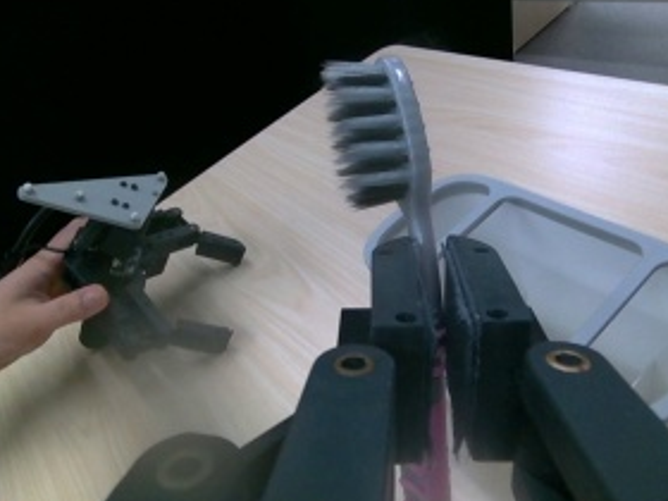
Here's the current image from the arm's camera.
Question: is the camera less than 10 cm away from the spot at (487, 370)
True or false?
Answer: True.

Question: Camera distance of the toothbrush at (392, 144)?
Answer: In this image, the depth of the toothbrush at (392, 144) is roughly 10 cm.

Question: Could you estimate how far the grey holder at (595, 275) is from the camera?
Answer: The camera is separated from the grey holder at (595, 275) by 23 cm.

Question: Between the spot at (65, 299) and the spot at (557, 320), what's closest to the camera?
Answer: Checking the spot at (65, 299) against the spot at (557, 320), the one with less depth is the spot at (557, 320).

